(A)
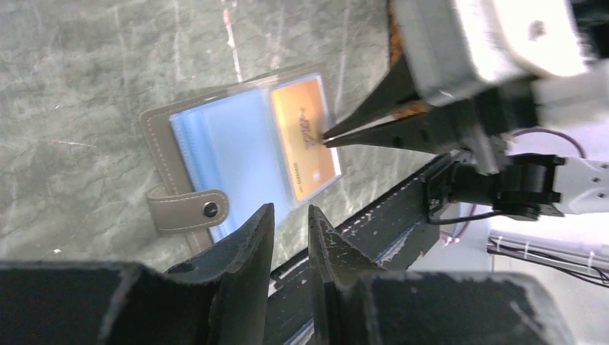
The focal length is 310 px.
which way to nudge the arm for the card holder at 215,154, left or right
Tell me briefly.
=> My answer: left.
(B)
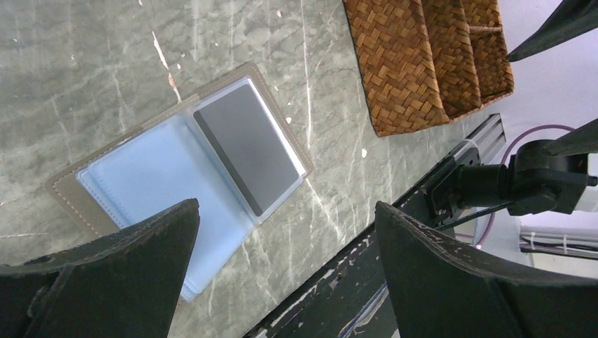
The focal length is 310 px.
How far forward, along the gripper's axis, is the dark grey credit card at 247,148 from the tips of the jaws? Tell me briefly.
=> 0.070 m in the pointing direction.
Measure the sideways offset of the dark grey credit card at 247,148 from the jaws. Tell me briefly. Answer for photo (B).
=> About 0.031 m left, I think.
